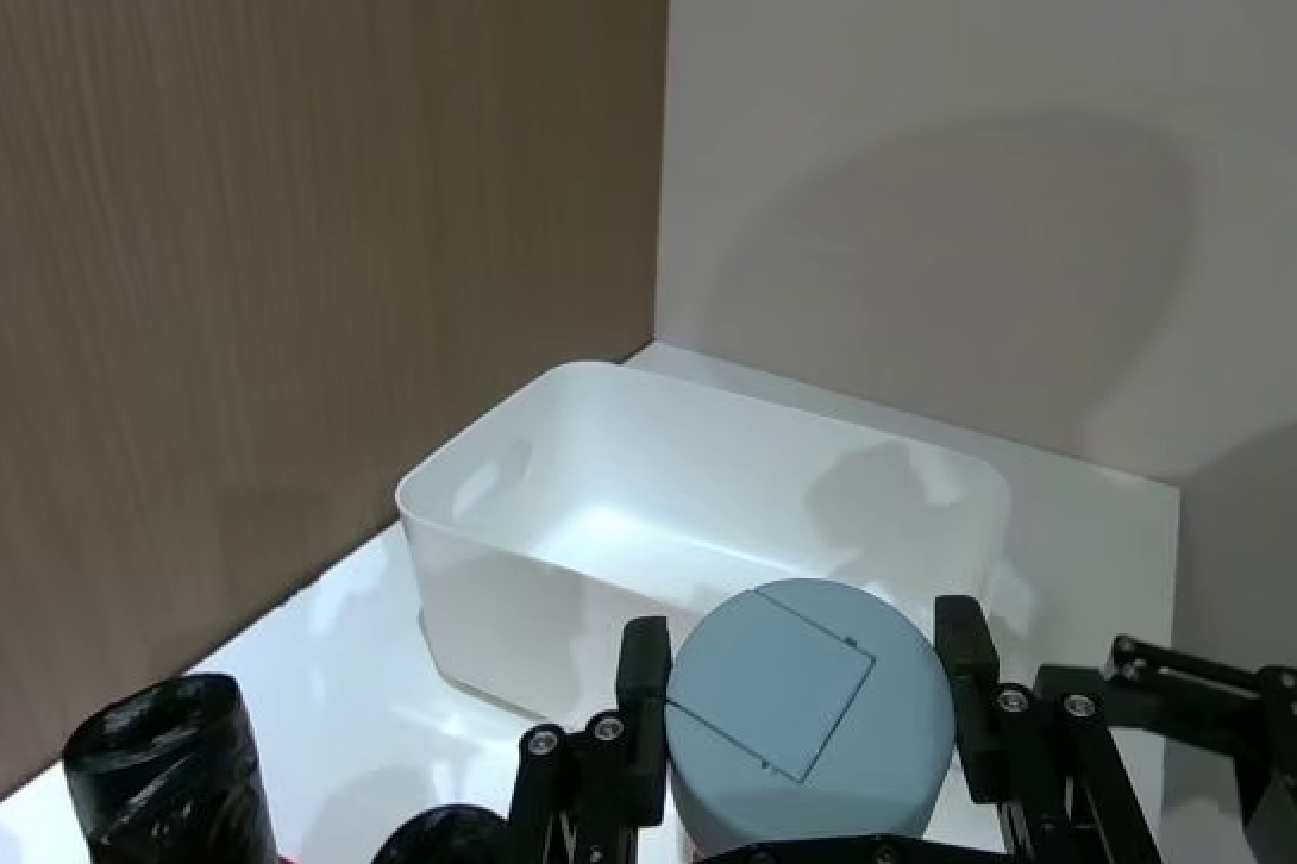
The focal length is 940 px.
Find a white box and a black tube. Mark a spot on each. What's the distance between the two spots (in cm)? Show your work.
White box: pixel (615, 493), depth ≈ 64.8 cm
Black tube: pixel (160, 767), depth ≈ 26.6 cm
Difference in the image plane ≈ 7.1 cm
Depth difference = 64.8 − 26.6 = 38.2 cm
Straight-line distance = √(difference in the image plane² + depth difference²) = √(7.1² + 38.2²) = 38.9 cm
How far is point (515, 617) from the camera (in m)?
0.458
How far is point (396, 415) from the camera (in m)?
0.609
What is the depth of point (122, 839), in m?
0.258
